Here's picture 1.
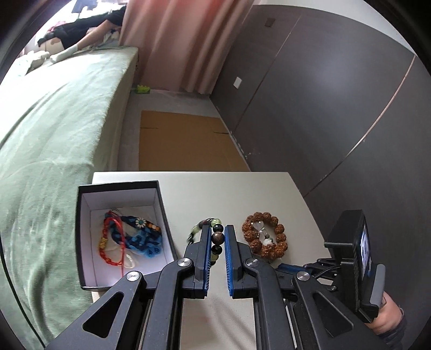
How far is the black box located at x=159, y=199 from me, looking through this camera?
7.0 inches
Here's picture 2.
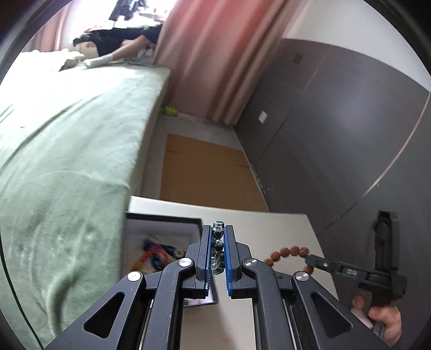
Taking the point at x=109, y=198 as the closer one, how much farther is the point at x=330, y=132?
17.4 inches
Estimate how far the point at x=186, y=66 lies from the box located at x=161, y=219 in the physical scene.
57.2 inches
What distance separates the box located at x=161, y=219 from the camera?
8.0 inches
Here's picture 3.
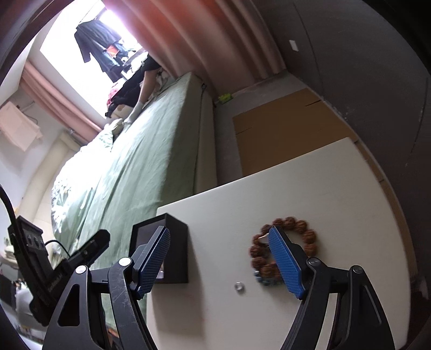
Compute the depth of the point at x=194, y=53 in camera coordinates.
43.3 inches
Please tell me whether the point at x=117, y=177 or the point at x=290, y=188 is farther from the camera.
The point at x=117, y=177
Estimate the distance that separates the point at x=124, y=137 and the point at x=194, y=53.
37.1 inches
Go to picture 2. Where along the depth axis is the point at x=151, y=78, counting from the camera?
30.8 inches
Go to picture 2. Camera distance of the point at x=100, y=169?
10.5 inches
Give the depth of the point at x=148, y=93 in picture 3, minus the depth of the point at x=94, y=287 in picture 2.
45.0 inches
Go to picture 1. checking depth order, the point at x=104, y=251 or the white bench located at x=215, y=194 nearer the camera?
The point at x=104, y=251
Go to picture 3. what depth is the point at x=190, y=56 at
44.4 inches
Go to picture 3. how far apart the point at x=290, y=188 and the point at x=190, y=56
58.4 inches
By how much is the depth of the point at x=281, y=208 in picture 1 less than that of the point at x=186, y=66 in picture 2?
32.4 inches
